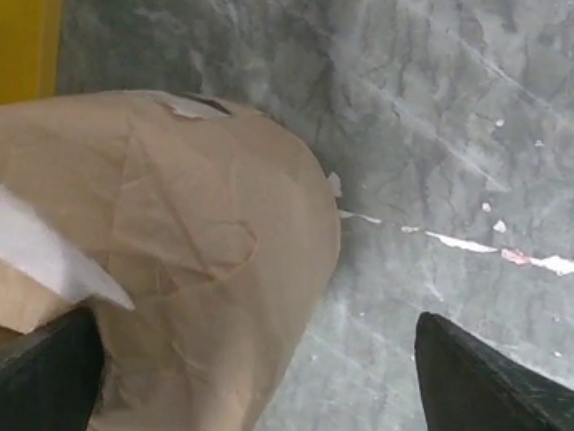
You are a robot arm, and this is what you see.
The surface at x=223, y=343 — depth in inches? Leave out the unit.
5.1

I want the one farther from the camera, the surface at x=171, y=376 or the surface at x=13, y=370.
surface at x=171, y=376

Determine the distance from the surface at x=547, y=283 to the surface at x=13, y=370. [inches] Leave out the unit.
7.1

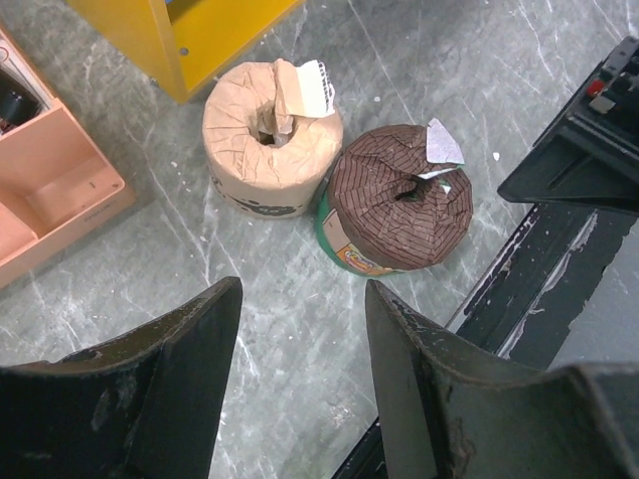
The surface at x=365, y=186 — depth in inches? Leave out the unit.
11.9

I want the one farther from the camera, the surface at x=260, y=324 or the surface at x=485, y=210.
surface at x=485, y=210

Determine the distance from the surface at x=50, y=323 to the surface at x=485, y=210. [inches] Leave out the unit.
18.2

